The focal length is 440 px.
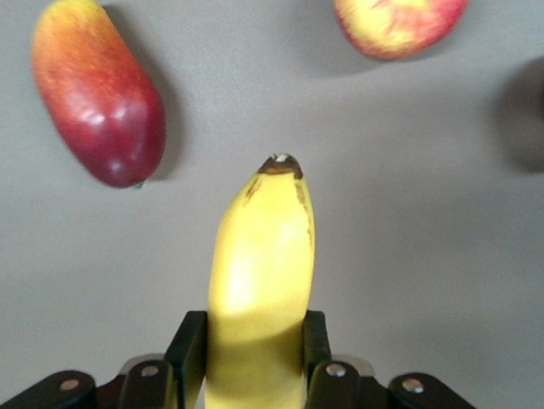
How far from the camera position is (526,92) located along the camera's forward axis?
285 mm

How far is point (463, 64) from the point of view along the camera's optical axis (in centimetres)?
28.4

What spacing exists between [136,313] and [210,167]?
13.2 centimetres

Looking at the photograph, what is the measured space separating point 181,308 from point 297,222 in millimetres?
218

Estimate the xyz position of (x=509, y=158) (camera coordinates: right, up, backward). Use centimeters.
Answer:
(16.4, 3.2, -29.6)

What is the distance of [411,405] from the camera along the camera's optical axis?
4.07 inches

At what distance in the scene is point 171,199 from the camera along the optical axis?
32.2 centimetres

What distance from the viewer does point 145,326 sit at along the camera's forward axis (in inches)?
13.72

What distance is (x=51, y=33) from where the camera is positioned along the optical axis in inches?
9.99

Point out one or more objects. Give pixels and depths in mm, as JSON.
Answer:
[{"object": "banana", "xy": [261, 272], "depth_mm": 149}, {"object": "mango", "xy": [96, 90], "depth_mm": 254}]

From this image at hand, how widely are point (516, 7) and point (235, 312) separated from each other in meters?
0.268

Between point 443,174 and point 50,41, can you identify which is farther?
point 443,174

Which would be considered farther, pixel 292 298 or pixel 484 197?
pixel 484 197

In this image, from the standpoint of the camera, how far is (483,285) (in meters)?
0.319

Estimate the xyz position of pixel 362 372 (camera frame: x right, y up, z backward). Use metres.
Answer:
(0.027, -0.050, -0.130)

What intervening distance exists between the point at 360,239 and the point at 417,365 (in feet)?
0.366

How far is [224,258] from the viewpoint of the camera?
155 millimetres

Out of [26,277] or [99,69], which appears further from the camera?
[26,277]
